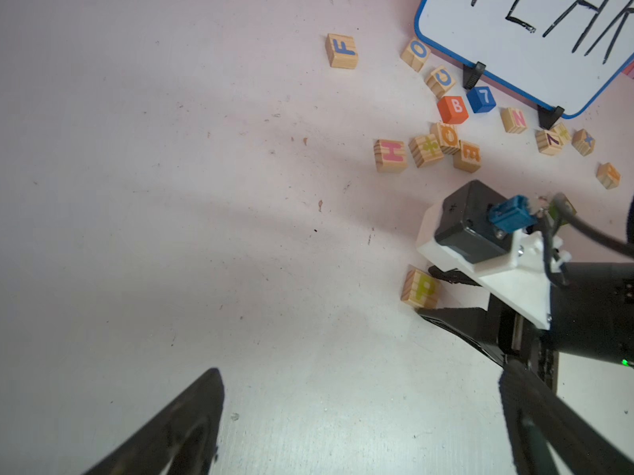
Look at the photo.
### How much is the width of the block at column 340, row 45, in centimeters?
about 3.4 centimeters

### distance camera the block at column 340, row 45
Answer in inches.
about 11.4 inches

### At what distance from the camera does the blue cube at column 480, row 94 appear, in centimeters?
about 35.6 centimeters

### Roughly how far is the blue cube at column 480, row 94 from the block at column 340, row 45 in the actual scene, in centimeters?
about 19.8 centimeters

